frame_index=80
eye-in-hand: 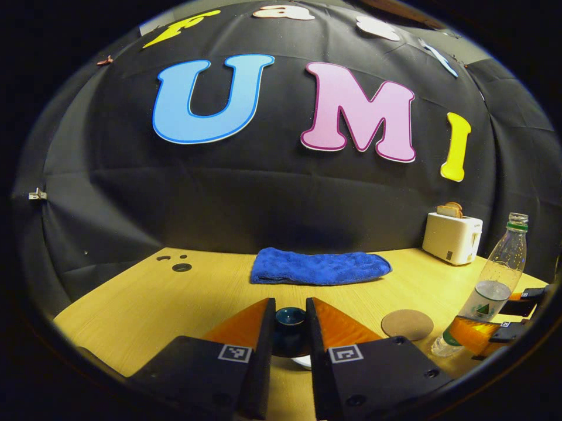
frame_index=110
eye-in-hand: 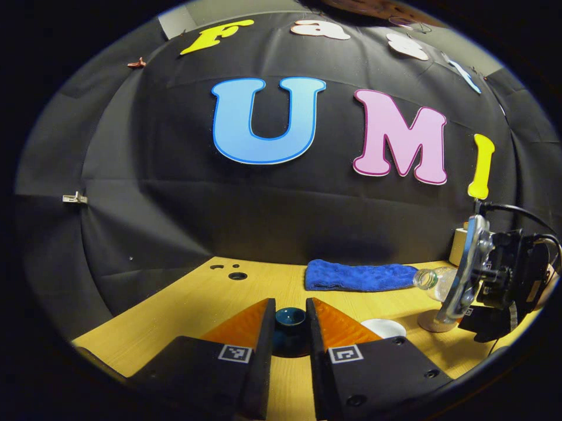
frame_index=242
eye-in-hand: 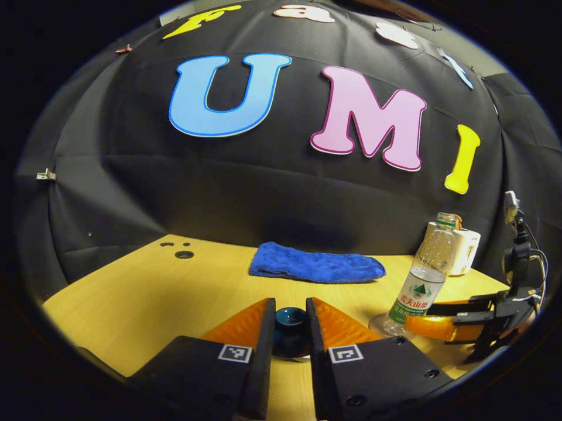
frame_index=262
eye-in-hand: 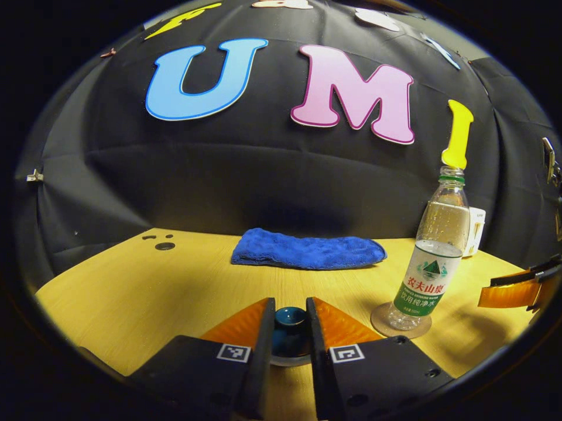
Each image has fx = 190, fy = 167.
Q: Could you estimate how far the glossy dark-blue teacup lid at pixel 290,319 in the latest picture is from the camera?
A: 4.3 in
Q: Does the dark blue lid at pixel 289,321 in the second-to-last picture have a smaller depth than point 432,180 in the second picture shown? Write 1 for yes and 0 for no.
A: 1
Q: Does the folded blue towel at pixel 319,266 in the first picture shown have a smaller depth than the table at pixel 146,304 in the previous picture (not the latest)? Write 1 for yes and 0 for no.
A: 0
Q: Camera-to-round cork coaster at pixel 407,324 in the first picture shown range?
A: 7.7 in
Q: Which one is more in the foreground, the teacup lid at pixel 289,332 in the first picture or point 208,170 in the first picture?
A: The teacup lid at pixel 289,332 in the first picture
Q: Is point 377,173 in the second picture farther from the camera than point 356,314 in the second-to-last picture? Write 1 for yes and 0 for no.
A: 1
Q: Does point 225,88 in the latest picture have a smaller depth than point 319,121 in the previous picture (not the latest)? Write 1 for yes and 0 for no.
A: 1
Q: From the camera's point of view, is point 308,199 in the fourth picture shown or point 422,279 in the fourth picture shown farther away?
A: Point 308,199 in the fourth picture shown
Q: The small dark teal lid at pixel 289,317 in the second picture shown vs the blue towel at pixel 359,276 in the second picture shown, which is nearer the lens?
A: The small dark teal lid
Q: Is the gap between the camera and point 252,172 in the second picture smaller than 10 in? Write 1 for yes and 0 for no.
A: 0
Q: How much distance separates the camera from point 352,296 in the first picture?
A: 12.6 in
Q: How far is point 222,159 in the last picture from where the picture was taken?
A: 16.5 in
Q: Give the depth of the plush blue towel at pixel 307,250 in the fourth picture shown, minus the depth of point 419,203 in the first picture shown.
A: -2.7 in
